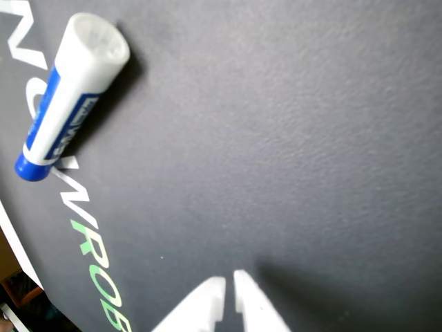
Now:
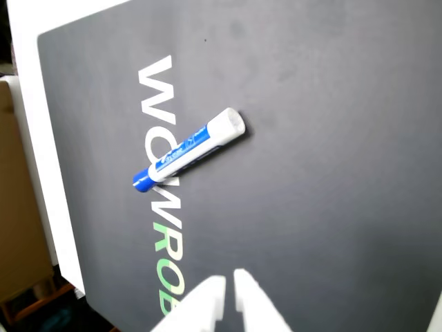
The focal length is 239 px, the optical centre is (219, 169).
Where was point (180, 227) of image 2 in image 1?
[97, 226]
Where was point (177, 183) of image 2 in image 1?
[76, 165]
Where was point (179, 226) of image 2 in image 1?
[95, 225]
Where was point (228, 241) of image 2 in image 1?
[153, 248]
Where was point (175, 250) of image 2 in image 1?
[101, 256]
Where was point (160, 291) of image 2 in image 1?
[102, 300]
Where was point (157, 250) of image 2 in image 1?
[84, 253]
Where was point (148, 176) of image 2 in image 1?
[26, 158]
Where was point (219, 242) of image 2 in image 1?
[143, 249]
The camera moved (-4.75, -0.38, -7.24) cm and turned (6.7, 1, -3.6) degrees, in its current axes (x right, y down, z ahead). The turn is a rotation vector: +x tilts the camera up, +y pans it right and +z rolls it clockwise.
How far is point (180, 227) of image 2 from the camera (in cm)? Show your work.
In image 1: (97, 226)
Lens distortion: small
Corrected for the turn = (97, 226) rotated by (-6.7, -1, 3.6) degrees = (83, 249)
Disparity in x = 83 − 180 = -97 px
Pixels from centre = 83 − 219 = -136 px
Depth = (focal length × move right − pixels from centre × move ahead) / disparity = (239 × (-4.75) − (-136) × (-7.24)) / (-97) = (-1135.25 − 984.64) / (-97) = -2119.89 / (-97) = 21.9 cm
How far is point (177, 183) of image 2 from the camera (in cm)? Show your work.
In image 1: (76, 165)
Lens distortion: small
Corrected for the turn = (76, 165) rotated by (-6.7, -1, 3.6) degrees = (70, 184)
Disparity in x = 70 − 177 = -107 px
Pixels from centre = 70 − 219 = -149 px
Depth = (focal length × move right − pixels from centre × move ahead) / disparity = (239 × (-4.75) − (-149) × (-7.24)) / (-107) = (-1135.25 − 1078.76) / (-107) = -2214.01 / (-107) = 20.7 cm
